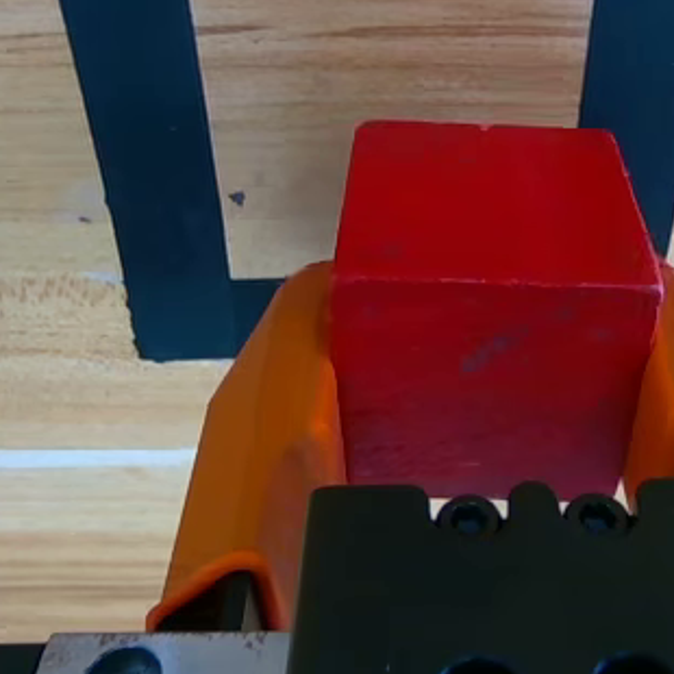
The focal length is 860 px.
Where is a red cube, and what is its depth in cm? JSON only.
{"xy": [479, 309], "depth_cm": 10.4}
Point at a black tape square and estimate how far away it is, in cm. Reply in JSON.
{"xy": [131, 101], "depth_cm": 14.0}
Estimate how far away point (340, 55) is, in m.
0.136
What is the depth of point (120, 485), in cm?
19.4
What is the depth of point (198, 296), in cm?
16.3
